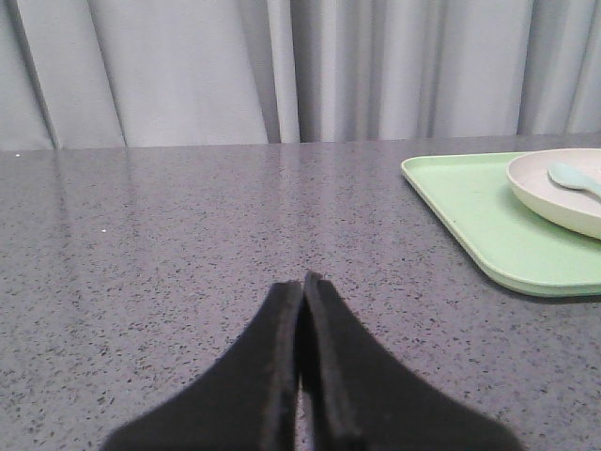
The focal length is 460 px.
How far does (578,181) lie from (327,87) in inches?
12.86

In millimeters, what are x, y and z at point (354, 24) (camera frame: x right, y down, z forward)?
(70, -237, 611)

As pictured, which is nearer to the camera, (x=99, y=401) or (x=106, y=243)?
(x=99, y=401)

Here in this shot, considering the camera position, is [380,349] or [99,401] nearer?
[380,349]

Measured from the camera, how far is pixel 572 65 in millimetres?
619

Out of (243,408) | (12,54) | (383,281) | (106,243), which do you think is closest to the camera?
(243,408)

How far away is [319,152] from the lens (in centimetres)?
58.8

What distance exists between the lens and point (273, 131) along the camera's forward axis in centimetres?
65.3

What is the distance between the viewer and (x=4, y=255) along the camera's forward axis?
349mm

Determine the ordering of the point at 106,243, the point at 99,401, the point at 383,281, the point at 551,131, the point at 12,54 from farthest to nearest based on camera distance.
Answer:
the point at 551,131 → the point at 12,54 → the point at 106,243 → the point at 383,281 → the point at 99,401

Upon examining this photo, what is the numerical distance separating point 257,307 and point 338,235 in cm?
11.1

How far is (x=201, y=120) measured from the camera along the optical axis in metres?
0.631

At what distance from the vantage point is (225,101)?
0.622 m

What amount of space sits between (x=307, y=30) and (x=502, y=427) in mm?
609

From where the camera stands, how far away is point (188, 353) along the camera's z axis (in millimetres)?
239

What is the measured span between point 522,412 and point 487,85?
520 millimetres

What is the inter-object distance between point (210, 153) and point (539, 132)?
1.499ft

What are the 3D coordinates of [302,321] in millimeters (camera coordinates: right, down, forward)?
(0, 27, 108)

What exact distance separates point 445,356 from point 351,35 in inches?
19.09

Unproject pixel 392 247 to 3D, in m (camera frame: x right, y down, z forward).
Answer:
(0.067, 0.032, 0.341)

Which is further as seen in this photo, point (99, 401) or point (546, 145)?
point (546, 145)

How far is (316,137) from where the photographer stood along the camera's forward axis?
0.663 metres

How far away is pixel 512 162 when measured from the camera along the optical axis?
0.424m
